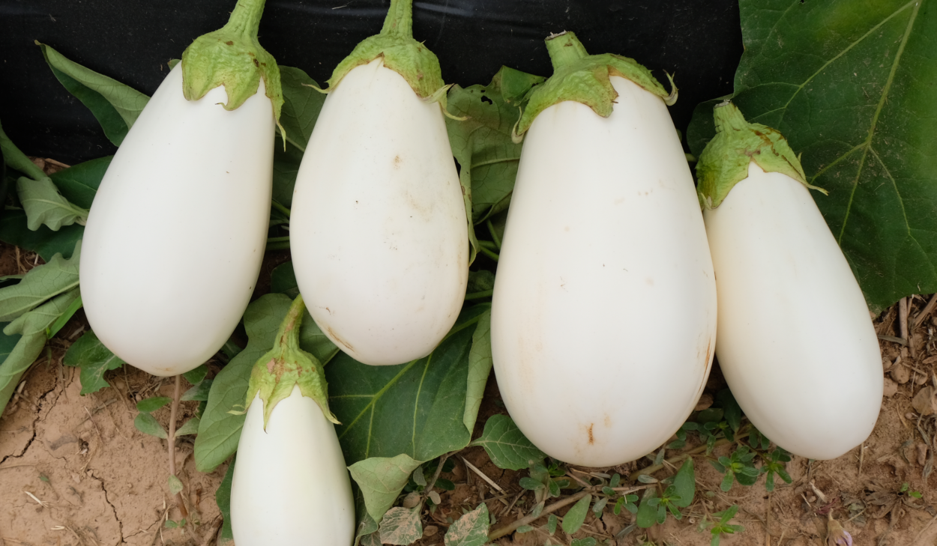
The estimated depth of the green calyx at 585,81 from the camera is 351mm.
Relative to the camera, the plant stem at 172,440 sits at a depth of 441mm.
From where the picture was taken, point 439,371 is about 422mm away.
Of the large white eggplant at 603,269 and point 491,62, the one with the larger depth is point 491,62.
